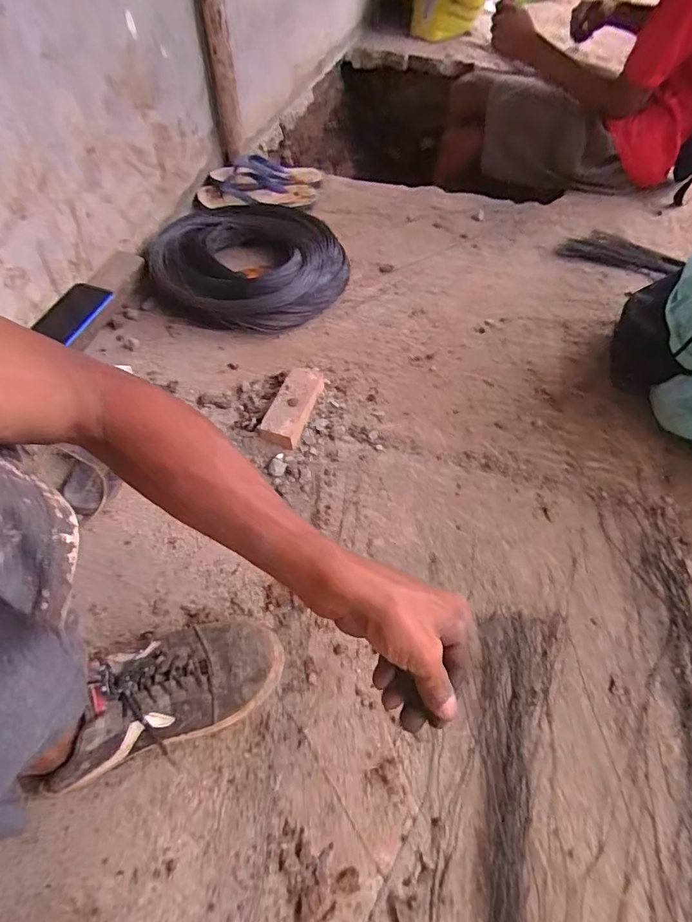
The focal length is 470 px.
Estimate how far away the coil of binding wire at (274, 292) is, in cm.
92.6
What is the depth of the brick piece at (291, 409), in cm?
75.8
